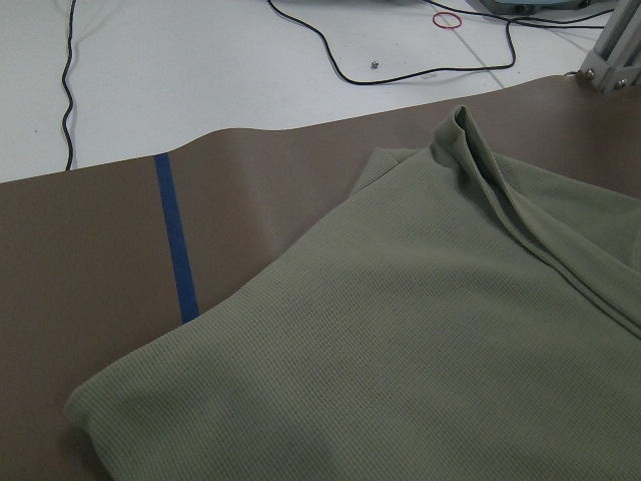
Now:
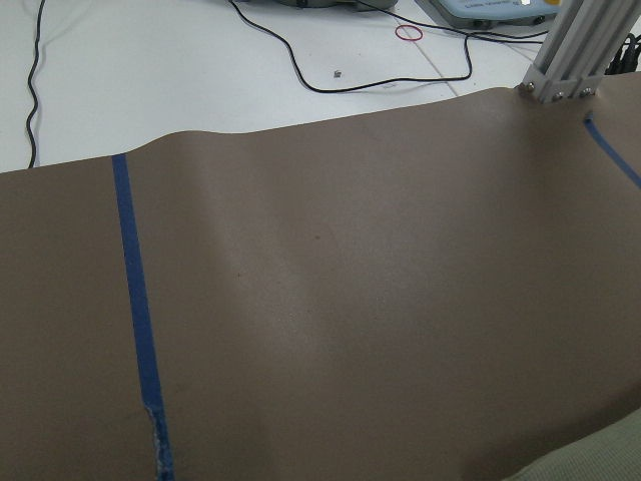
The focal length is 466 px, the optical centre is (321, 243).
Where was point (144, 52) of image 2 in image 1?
[177, 47]
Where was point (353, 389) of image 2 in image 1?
[418, 404]
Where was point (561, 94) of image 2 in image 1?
[624, 82]
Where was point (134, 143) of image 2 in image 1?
[174, 142]
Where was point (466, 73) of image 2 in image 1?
[509, 61]
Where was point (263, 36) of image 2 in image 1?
[297, 28]
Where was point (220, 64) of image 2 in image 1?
[254, 58]
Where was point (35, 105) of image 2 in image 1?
[70, 104]
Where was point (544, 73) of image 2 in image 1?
[606, 59]
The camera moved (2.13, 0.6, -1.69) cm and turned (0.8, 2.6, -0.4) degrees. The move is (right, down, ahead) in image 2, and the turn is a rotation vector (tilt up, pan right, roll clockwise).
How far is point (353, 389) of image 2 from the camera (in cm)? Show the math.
In image 1: (418, 404)
Lens distortion: small
With the camera's turn undone = (418, 404) rotated by (-0.8, -2.6, 0.4) degrees = (395, 411)
Parallax in x = 395 − 353 = 42 px
Pixels from centre = 395 − 321 = 74 px
Depth = (focal length × move right − pixels from centre × move ahead) / parallax = (466 × 2.13 − 74 × (-1.69)) / 42 = (992.58 − (-125.06)) / 42 = 1117.64 / 42 = 26.6 cm
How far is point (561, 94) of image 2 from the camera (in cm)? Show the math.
In image 1: (624, 82)
Lens distortion: small
With the camera's turn undone = (624, 82) rotated by (-0.8, -2.6, 0.4) degrees = (595, 96)
Parallax in x = 595 − 561 = 34 px
Pixels from centre = 595 − 321 = 274 px
Depth = (focal length × move right − pixels from centre × move ahead) / parallax = (466 × 2.13 − 274 × (-1.69)) / 34 = (992.58 − (-463.06)) / 34 = 1455.64 / 34 = 42.8 cm
